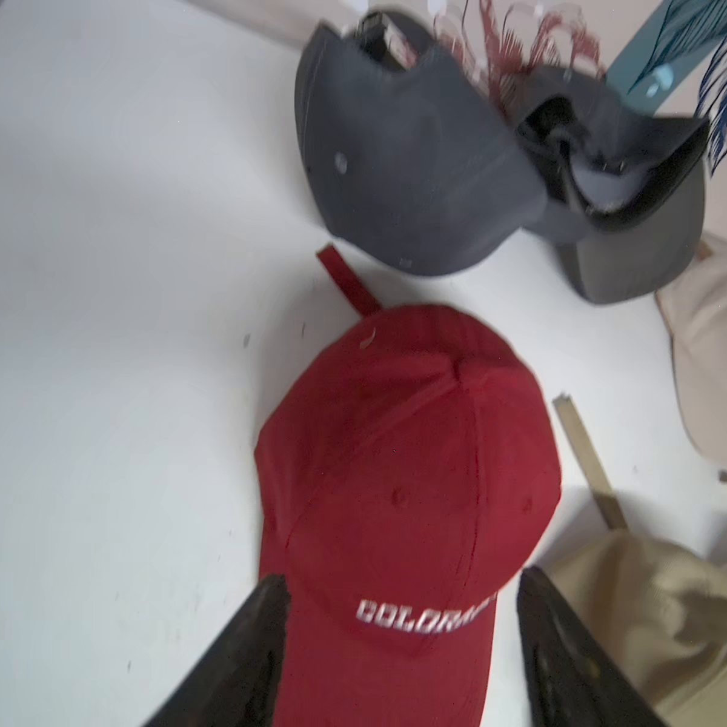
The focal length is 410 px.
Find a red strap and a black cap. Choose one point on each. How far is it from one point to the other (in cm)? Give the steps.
Red strap: at (362, 301), depth ≈ 32.4 cm
Black cap: at (423, 177), depth ≈ 22.2 cm
Gap across the image ≈ 6.5 cm
Depth gap = 32.4 − 22.2 = 10.2 cm
Distance = √(gap across the image² + depth gap²) = √(6.5² + 10.2²) = 12.1 cm
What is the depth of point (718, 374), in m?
0.439
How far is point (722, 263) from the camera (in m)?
0.447
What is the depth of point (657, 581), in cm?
27.5
